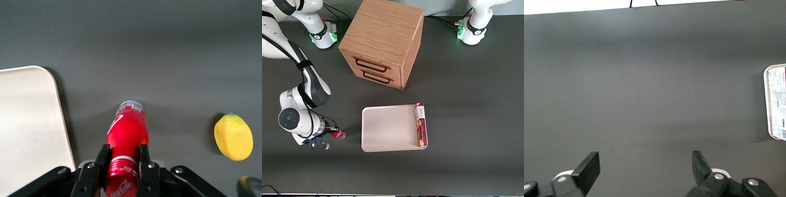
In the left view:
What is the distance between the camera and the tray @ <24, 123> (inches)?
11.7in

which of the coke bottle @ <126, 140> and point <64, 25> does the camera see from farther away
point <64, 25>

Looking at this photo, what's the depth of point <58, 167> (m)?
0.107m

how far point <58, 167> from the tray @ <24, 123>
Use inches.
9.6in

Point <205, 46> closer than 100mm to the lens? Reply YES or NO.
NO

